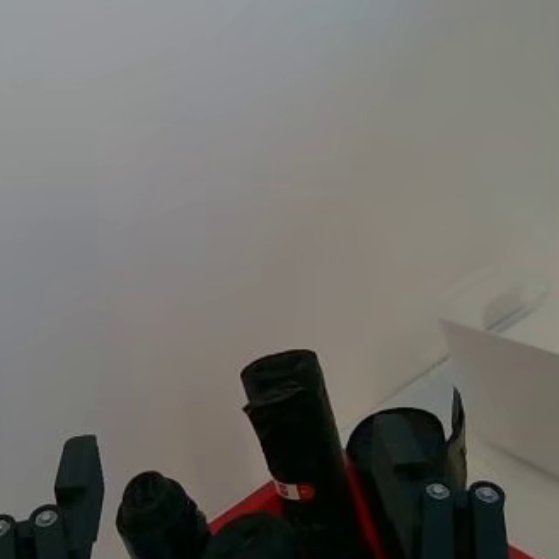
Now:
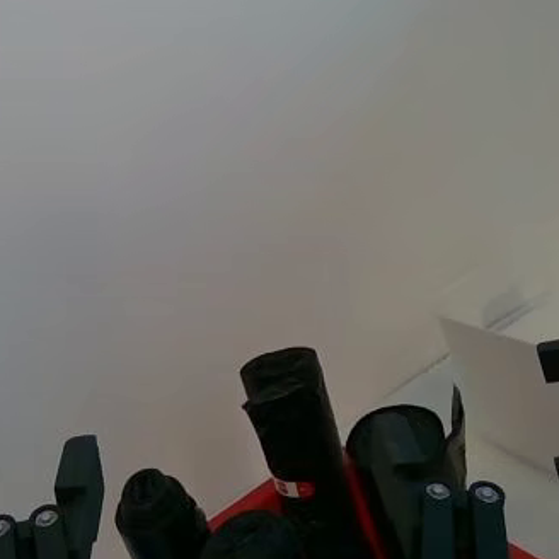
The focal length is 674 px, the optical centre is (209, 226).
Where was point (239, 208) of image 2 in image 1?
[239, 210]
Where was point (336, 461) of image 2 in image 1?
[337, 462]
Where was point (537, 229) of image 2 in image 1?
[537, 230]
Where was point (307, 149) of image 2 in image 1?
[307, 151]
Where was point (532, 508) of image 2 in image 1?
[532, 510]
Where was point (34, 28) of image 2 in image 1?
[35, 30]
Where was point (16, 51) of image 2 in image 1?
[16, 54]
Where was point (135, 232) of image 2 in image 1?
[135, 234]
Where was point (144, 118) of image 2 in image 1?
[144, 120]
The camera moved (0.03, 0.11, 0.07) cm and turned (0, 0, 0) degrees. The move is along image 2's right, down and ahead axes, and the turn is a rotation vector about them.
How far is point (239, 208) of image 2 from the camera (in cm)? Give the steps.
In image 1: (239, 210)
Lens distortion: small
Corrected for the turn = (239, 210) rotated by (0, 0, 0) degrees = (239, 210)
Disparity in y = 210 - 208 = 2 px, too small to triangulate
Depth by eye: about 52.8 cm
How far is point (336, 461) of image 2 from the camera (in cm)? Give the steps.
In image 1: (337, 462)
Lens distortion: small
Corrected for the turn = (337, 462) rotated by (0, 0, 0) degrees = (337, 462)
Disparity in x = 337 - 336 = 1 px, too small to triangulate
Depth by eye: about 39.9 cm
